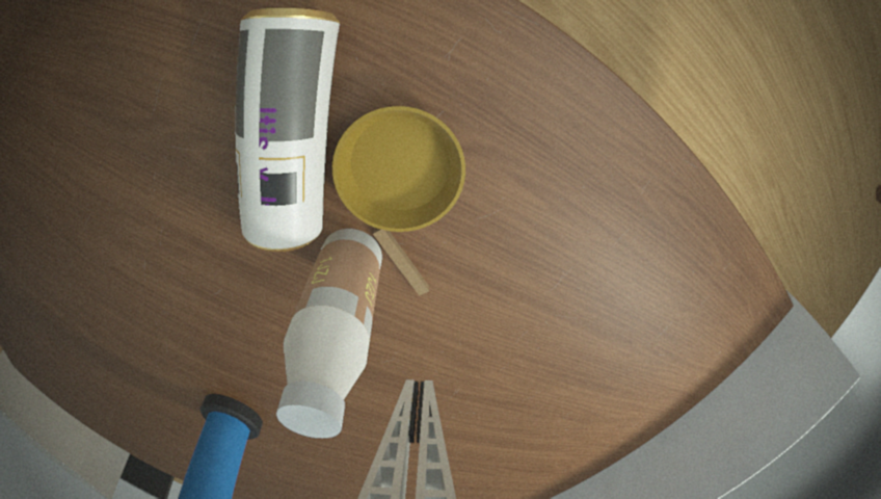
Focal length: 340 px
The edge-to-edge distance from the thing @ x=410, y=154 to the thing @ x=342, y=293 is 2 cm.
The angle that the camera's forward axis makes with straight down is 32 deg.
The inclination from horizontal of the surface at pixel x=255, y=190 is 12 deg.
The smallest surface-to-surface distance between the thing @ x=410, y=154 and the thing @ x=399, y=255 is 1 cm.
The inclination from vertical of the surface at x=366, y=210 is 22 deg.
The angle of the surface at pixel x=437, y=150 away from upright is 90 deg.
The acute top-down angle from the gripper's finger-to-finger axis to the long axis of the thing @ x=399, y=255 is 61 deg.
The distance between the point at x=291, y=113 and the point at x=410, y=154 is 8 cm.
